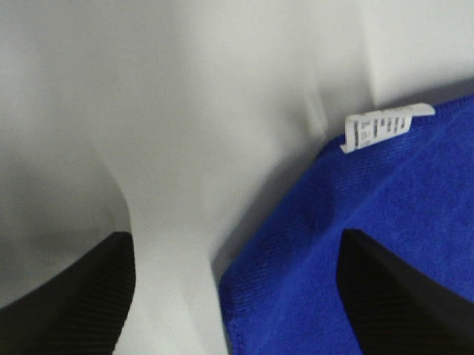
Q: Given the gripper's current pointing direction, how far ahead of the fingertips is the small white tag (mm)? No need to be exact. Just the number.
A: 22
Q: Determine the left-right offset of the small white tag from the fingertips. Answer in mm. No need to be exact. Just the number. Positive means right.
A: +47
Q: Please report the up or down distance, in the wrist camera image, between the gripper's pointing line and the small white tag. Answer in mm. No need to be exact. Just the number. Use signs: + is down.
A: -38
